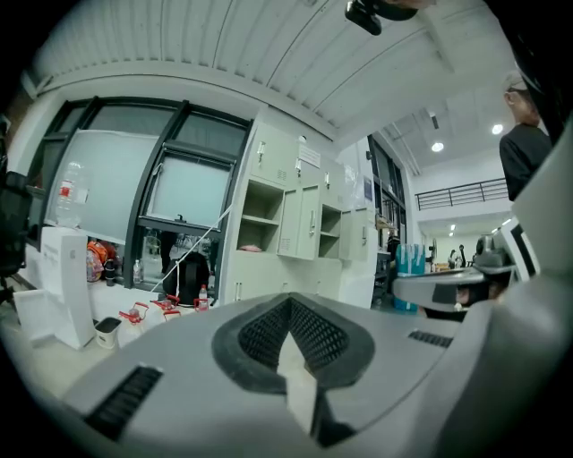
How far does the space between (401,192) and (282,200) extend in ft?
18.61

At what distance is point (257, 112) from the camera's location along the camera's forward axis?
139.0cm

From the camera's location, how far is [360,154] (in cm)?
228.1

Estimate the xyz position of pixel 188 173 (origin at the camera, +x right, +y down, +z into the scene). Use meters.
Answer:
(-1.064, -0.588, 1.195)

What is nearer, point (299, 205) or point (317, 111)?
point (299, 205)

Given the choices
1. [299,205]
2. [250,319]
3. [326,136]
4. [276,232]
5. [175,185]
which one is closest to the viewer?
[250,319]

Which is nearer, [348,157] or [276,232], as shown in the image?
[276,232]

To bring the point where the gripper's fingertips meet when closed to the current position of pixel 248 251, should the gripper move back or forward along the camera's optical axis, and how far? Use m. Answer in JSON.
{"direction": "forward", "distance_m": 0.615}

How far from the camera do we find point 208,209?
1.29m

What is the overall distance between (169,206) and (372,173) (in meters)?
3.37

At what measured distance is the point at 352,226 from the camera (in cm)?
103.3

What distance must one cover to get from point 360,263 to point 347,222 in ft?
1.35

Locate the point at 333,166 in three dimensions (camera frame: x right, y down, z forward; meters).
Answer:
(0.419, -0.561, 1.141)

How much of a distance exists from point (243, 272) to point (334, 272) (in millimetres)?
723

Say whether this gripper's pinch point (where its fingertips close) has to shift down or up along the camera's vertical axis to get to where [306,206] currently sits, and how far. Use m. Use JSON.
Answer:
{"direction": "up", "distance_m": 0.177}

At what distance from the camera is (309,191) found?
30.00 inches

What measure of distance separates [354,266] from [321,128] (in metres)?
1.86

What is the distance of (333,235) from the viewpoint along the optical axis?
1146 mm

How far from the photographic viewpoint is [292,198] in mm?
832

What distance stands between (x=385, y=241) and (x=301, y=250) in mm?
3527

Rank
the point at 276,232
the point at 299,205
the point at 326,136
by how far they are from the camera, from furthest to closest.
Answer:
the point at 326,136
the point at 276,232
the point at 299,205

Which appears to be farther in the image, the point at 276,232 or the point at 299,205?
the point at 276,232

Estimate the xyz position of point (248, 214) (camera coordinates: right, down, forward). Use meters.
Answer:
(-0.338, -0.117, 1.128)

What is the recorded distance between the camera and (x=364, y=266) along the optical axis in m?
1.17

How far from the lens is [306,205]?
756 mm

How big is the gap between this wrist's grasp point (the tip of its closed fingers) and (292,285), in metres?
0.80

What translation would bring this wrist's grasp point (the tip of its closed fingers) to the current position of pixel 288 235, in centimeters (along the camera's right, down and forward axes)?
(-0.3, -0.7, 67.7)
